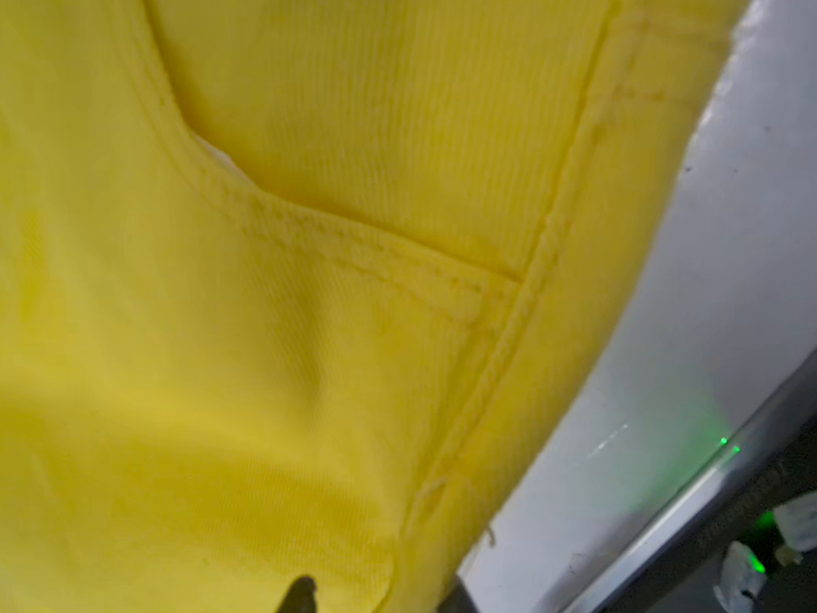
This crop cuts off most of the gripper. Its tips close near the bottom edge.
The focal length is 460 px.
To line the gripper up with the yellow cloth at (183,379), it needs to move 0.054m left.
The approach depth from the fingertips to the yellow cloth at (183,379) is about 0.053m.
